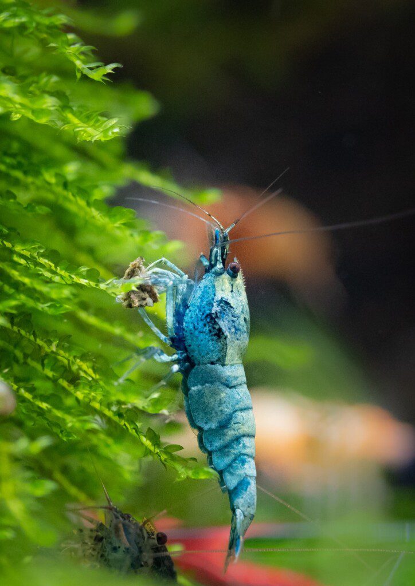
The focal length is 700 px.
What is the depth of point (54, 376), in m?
0.047
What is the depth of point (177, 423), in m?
0.055
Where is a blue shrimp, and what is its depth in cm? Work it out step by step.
Pixel: (214, 370)
Endpoints: (216, 229), (237, 555)
Apparent span = sqrt((237 - 216)^2 + (555 - 229)^2) = 327 px
True span: about 2.4 cm
Depth = focal length * true span / apparent span = 700 * 2.4 / 327 = 5.1 cm
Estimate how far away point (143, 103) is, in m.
0.054
